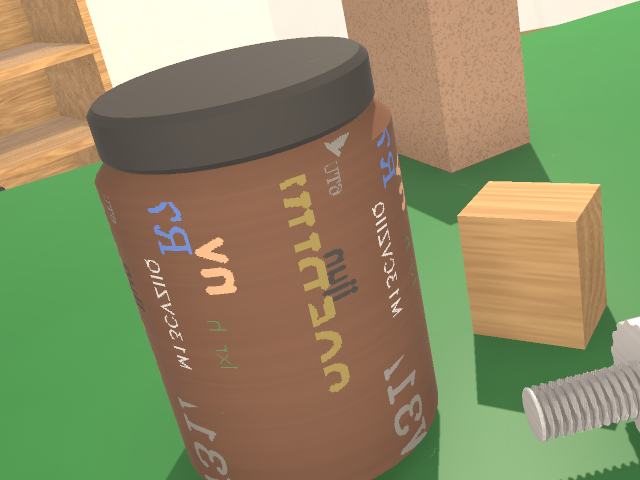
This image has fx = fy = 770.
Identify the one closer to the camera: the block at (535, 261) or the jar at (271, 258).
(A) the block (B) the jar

(B) the jar

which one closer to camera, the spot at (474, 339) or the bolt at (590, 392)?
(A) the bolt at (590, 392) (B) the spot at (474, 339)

(A) the bolt at (590, 392)

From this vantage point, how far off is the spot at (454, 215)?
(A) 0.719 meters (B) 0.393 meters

(B) 0.393 meters

